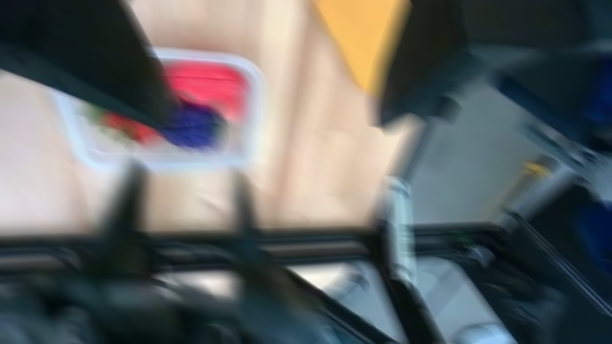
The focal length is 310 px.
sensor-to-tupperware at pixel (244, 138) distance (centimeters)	33.5
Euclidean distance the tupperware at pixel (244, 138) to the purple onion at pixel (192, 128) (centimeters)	5.5
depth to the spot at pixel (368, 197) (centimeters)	48.1
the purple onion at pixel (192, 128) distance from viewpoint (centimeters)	30.6
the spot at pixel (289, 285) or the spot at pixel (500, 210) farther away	spot at pixel (500, 210)
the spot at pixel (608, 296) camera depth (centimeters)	161.3
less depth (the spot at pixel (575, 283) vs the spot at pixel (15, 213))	spot at pixel (15, 213)
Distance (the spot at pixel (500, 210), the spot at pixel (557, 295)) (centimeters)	179.3
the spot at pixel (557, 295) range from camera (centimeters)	46.7
